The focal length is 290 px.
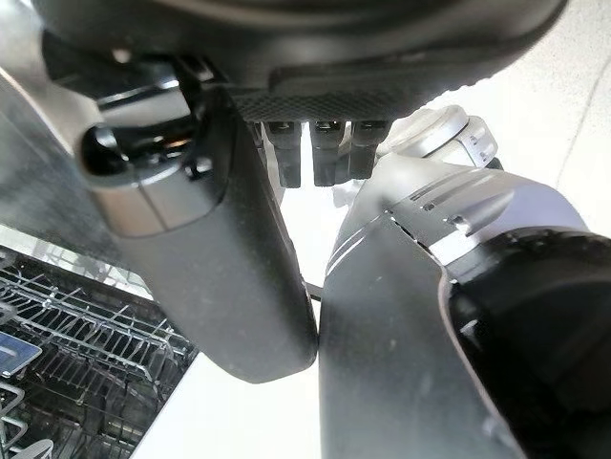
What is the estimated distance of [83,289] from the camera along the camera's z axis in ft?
1.913

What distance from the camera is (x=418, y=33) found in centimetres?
4.3

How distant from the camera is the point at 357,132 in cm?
12.4

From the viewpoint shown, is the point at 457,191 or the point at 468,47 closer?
the point at 468,47

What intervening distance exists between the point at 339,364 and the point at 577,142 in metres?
0.746

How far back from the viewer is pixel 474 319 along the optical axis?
0.066 m

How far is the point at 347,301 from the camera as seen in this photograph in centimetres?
8.8

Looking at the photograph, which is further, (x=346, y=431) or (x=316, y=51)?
(x=346, y=431)

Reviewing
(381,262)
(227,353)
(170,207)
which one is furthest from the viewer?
(381,262)

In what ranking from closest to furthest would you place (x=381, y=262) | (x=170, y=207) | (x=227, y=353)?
(x=170, y=207) < (x=227, y=353) < (x=381, y=262)

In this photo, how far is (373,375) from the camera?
0.068 meters

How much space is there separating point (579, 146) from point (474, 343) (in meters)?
0.738

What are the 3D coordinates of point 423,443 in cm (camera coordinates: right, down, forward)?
(2.3, 3.9, 5.6)

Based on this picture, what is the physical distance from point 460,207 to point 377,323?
0.048m

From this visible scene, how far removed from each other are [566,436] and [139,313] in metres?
0.660

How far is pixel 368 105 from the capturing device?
0.222 ft

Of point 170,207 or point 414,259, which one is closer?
point 170,207

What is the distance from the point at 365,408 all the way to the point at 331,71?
71 mm

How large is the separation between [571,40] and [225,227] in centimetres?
75.7

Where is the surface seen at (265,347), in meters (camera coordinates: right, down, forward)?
(-0.009, 0.026, 0.069)

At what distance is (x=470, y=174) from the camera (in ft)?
0.363

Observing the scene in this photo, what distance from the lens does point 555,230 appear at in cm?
7.1

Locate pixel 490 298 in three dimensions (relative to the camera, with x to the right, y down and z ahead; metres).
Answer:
(0.042, 0.013, 0.066)
